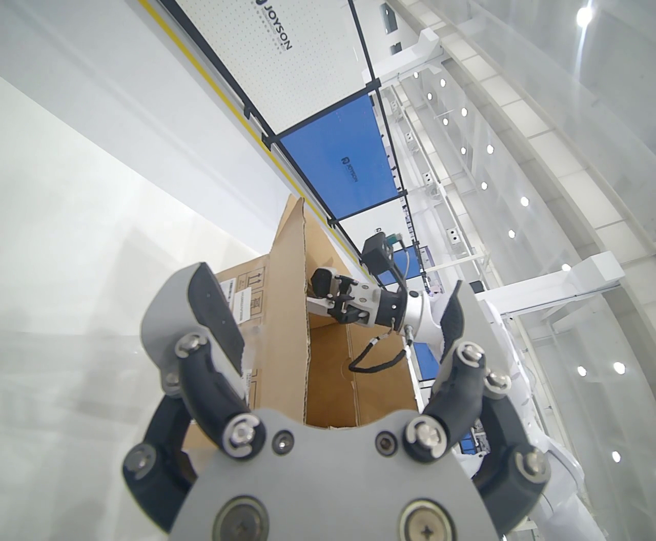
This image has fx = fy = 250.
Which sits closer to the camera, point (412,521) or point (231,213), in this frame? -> Point (412,521).
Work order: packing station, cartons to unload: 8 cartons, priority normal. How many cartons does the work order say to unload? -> 8 cartons
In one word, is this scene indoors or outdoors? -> Indoors
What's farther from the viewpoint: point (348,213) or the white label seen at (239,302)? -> Point (348,213) lies farther out.
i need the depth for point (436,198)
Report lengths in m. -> The depth is 6.9 meters.
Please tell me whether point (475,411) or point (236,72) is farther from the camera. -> Point (236,72).
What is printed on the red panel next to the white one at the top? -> That panel is blue, not red, and it has a small dark logo with lettering that looks like JOYSON.
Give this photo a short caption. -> Robot gripper facing an open cardboard box
